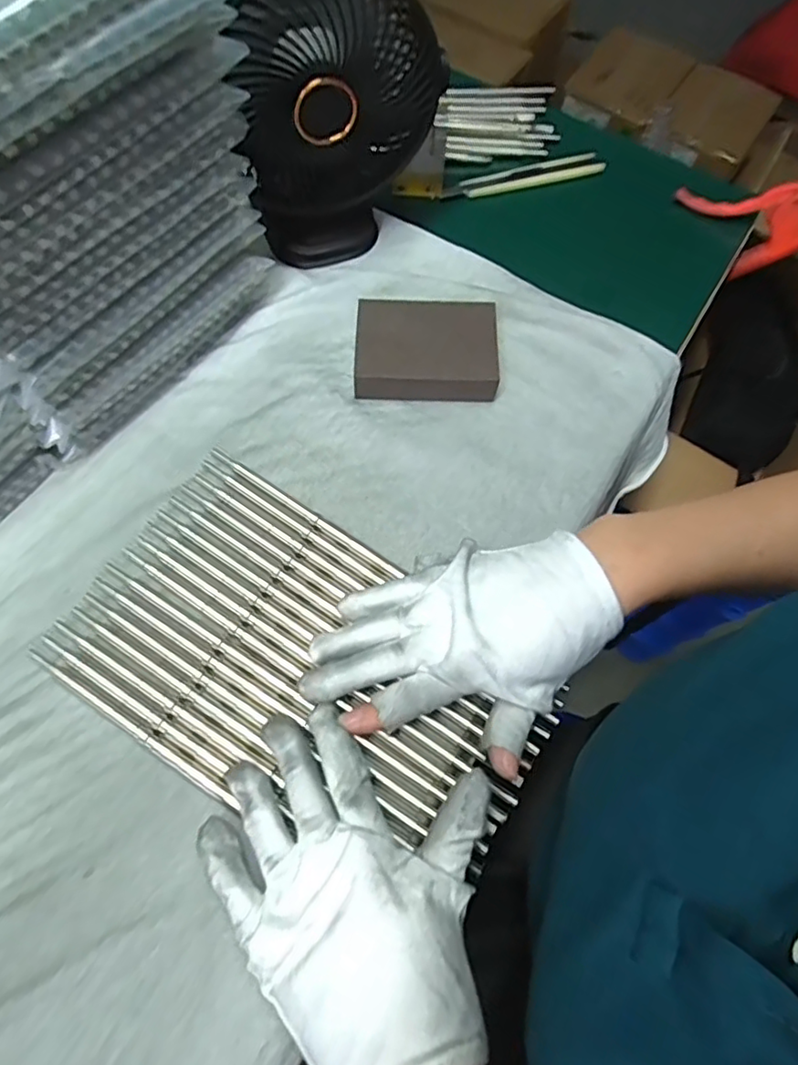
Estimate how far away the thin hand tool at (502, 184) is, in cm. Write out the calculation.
Edges: (400, 196), (604, 170)
True span across the line of sight ≈ 17.3 cm
Apparent span = √((604 - 400)² + (196 - 170)²) = 206 px
Focal length ≈ 600 px
Distance from the camera = focal length · true span / apparent span = 600 · 17.3 / 206 = 50.4 cm
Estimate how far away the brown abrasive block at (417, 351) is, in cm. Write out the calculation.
Edges: (354, 351), (498, 351)
True span across the line of sight ≈ 10.0 cm
Apparent span = 498 - 354 = 144 px
Distance from the camera = focal length · true span / apparent span = 600 · 10.0 / 144 = 41.7 cm
